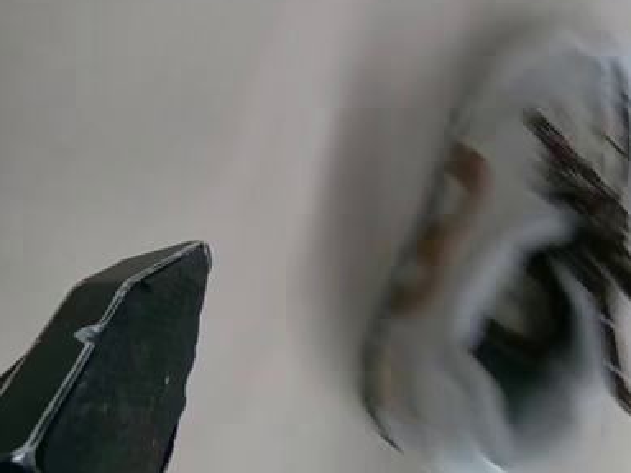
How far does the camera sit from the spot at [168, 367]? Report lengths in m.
Approx. 0.089 m

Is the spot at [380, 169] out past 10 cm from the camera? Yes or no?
Yes

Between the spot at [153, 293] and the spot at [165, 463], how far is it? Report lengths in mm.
Approx. 22 mm

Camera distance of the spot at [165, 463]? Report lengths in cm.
Approx. 8.8 cm

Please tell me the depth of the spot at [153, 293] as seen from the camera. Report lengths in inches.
Approx. 3.4 in

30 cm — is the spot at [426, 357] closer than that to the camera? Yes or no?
Yes

